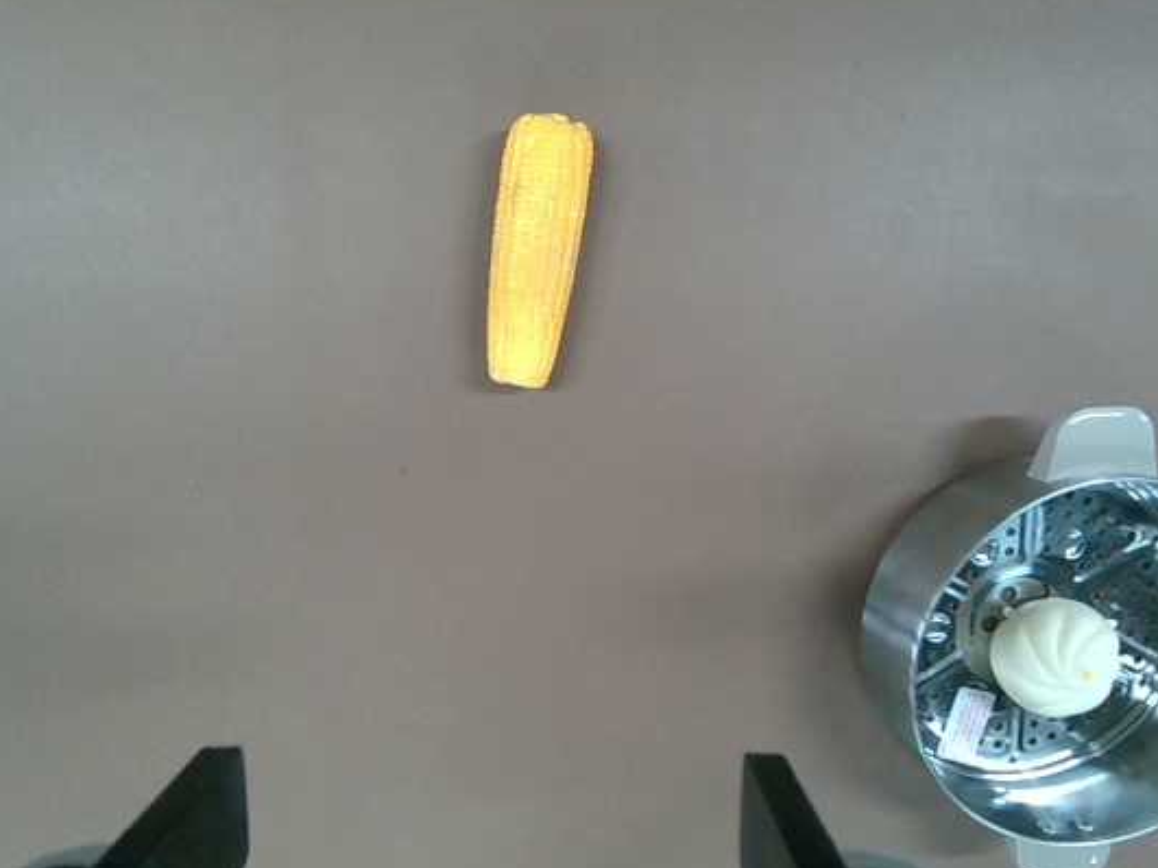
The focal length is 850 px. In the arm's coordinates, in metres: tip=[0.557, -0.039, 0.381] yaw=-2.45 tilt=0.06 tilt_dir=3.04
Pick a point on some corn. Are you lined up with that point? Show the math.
Corn: at (544, 177)
Where the gripper would land: (509, 463)
Error right in the picture ≈ 0.023 m
Error up in the picture ≈ 0.168 m
Picture right, in the arm's axes = (cos(yaw), sin(yaw)) = (cos(-2.45), sin(-2.45)) = (-0.770, -0.638)
Picture up, in the arm's axes = (-sin(yaw), cos(yaw)) = (0.638, -0.770)
Move = error right × picture right + error up × picture up = 0.023 × (-0.770, -0.638) + 0.168 × (0.638, -0.770) = (0.089, -0.144) m
New position = tip + move = (0.557, -0.039) + (0.089, -0.144) = (0.646, -0.183) m
Distance to move = √(0.089² + (-0.144)²) = 0.169 m
Lined up (within 0.02 m)? 0.169 ≥ 0.02, so no
